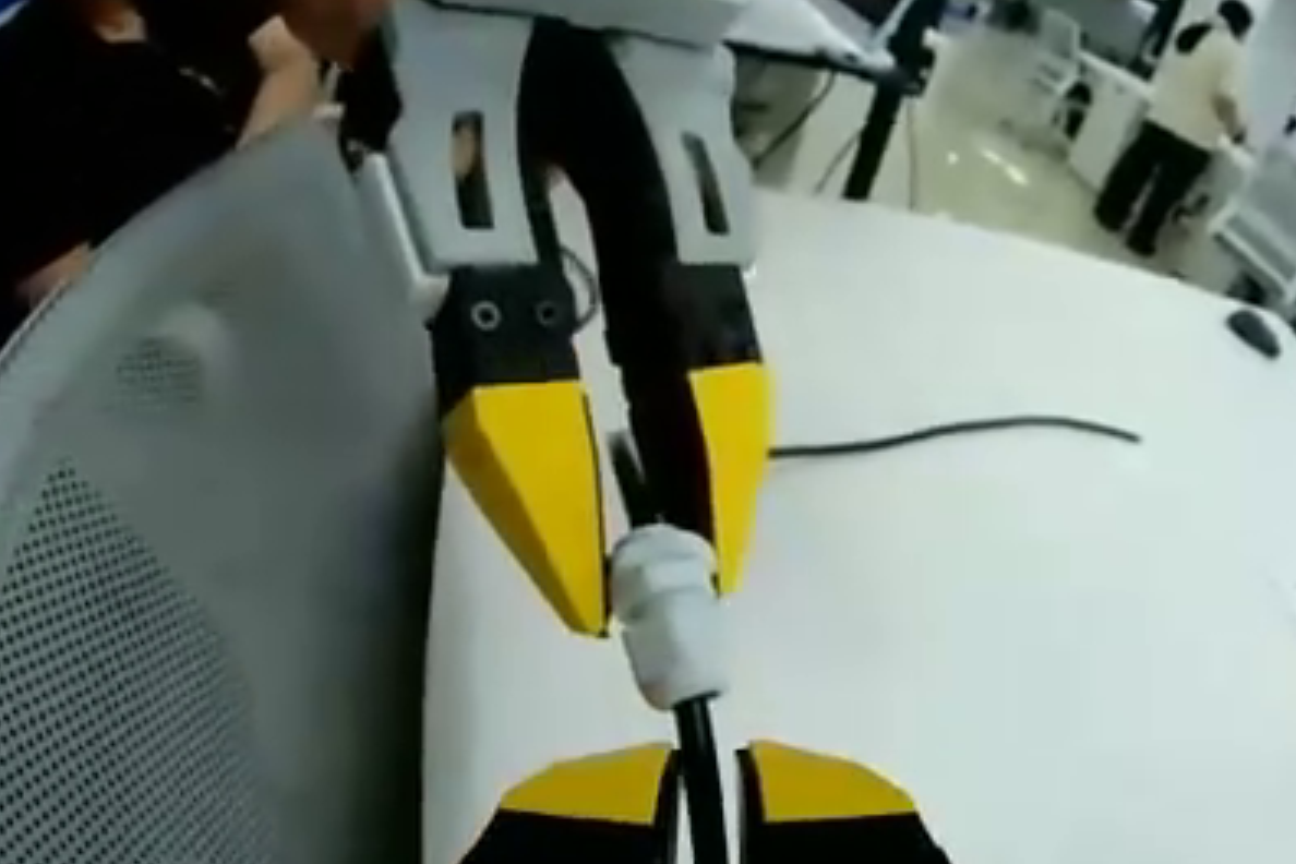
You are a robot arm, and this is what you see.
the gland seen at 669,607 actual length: 32 mm
